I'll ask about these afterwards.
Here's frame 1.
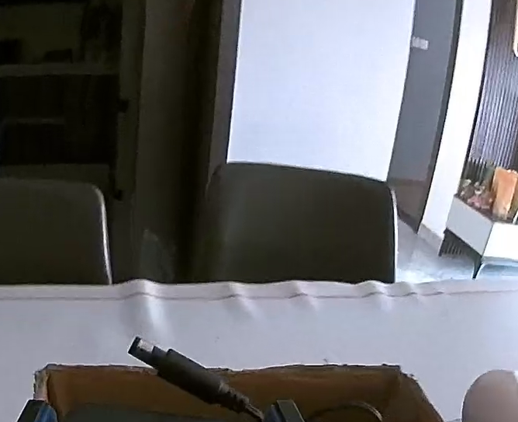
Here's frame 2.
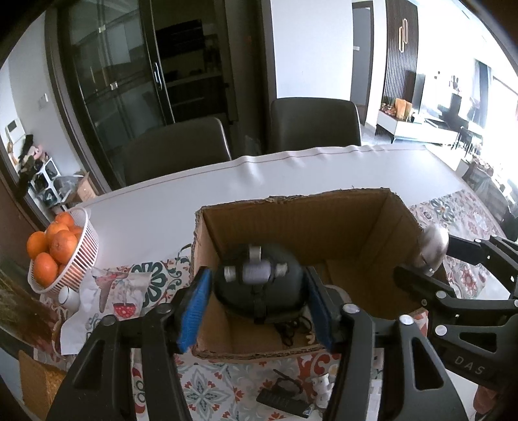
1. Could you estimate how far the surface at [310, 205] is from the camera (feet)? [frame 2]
0.7
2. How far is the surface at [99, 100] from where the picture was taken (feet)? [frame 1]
7.0
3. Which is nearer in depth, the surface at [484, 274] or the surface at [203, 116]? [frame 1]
surface at [203, 116]
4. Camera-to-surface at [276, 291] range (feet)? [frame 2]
0.3
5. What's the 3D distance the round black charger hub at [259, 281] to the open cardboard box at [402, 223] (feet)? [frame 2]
0.6
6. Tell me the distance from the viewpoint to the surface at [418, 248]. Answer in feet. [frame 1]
9.6
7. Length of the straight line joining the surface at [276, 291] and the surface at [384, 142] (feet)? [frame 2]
9.3
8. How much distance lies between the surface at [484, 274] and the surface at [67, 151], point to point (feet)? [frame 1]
7.8
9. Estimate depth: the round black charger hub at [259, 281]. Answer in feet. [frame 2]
0.3
